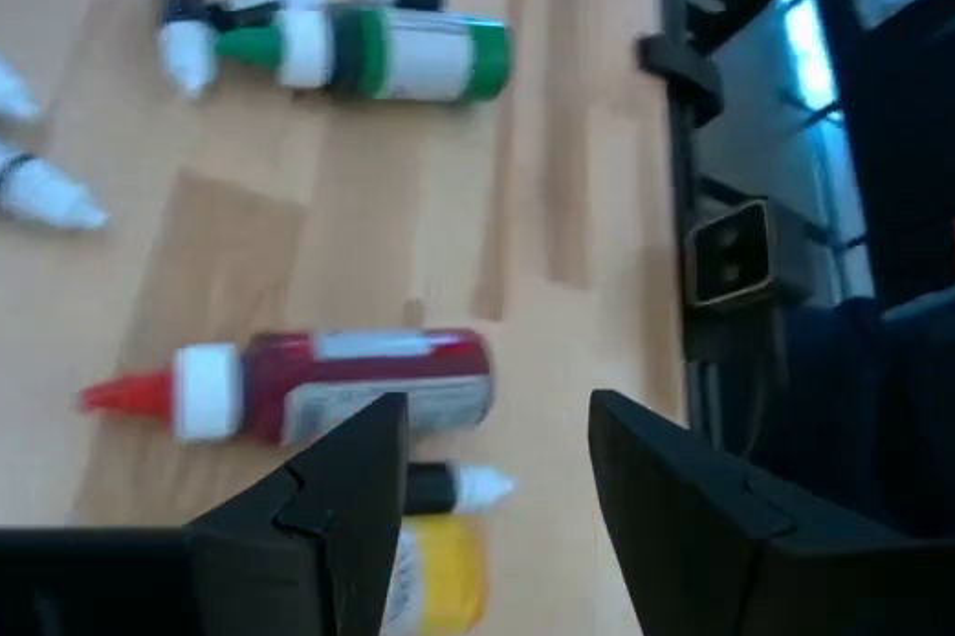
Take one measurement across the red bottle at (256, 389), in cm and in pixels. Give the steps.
True size ≈ 12.1 cm
Edges: (81, 396), (489, 381)
Size in pixels = √((489 - 81)² + (396 - 381)²) = 408 px
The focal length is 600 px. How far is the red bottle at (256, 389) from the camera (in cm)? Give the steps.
Distance = focal length × true size / size in pixels = 600 × 12.1 / 408 = 17.8 cm
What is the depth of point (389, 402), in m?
0.100
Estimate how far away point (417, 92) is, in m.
0.246
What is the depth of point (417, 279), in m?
0.237
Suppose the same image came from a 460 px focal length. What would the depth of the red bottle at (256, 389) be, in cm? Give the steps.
Distance = focal length × true size / size in pixels = 460 × 12.1 / 408 = 13.6 cm
